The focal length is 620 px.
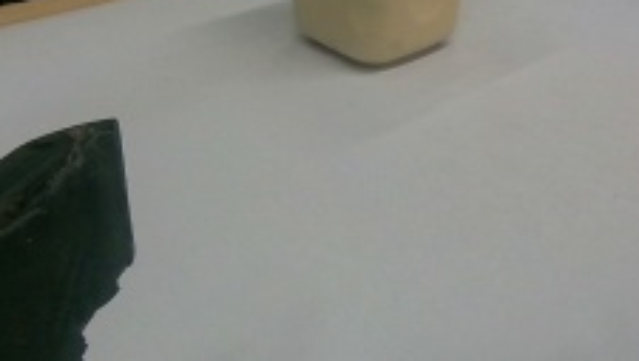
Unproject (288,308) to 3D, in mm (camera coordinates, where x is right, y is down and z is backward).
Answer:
(-10, 42, -211)

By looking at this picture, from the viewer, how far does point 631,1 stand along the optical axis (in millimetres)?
430

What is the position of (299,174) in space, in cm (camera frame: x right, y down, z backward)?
(-0.8, -0.3, -27.0)

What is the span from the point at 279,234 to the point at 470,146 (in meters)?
0.103

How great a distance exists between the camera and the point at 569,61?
352 millimetres

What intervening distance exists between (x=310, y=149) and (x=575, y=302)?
0.132 meters

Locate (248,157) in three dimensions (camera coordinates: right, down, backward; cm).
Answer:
(-3.1, -1.1, -28.0)

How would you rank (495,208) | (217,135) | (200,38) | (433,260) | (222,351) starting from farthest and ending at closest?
(200,38) → (217,135) → (495,208) → (433,260) → (222,351)

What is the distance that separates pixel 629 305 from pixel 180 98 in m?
0.231

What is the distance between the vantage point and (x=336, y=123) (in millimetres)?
302

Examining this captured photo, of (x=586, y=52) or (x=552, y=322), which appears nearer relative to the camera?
(x=552, y=322)

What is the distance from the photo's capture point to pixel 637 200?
0.249 metres

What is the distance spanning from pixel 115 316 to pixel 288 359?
2.34 inches

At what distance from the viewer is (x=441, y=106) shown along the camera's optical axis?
313 mm

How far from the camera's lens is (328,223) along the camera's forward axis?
0.244m

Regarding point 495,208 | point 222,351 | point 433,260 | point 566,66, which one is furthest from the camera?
point 566,66

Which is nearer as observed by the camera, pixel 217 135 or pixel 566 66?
pixel 217 135

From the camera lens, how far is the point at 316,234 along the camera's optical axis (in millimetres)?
239

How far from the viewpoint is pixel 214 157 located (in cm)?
28.1

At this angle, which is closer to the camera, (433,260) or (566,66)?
(433,260)

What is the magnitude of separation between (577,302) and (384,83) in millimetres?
168

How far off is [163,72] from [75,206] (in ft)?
0.948

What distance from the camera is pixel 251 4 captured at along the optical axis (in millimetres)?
432
